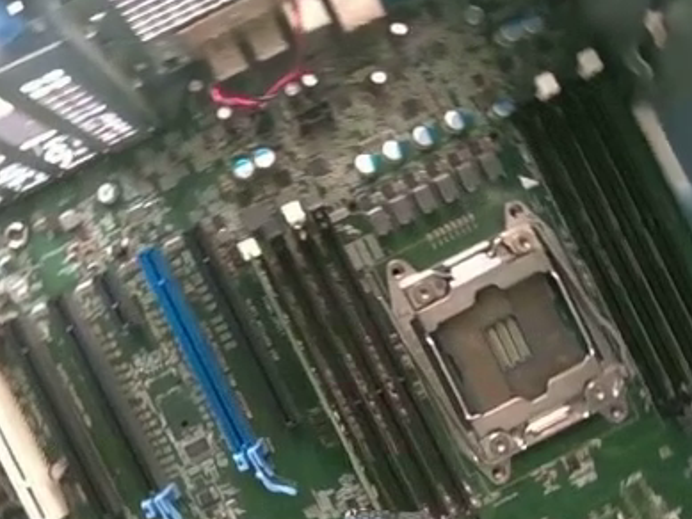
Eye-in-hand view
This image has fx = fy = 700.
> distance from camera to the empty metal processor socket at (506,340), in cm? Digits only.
29.6
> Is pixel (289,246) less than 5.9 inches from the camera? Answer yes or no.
No.
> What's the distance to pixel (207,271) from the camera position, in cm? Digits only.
28.4
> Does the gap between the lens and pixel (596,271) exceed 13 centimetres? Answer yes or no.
Yes.
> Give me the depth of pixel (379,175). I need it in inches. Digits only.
11.7
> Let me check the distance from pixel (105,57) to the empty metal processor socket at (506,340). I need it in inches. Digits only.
7.4
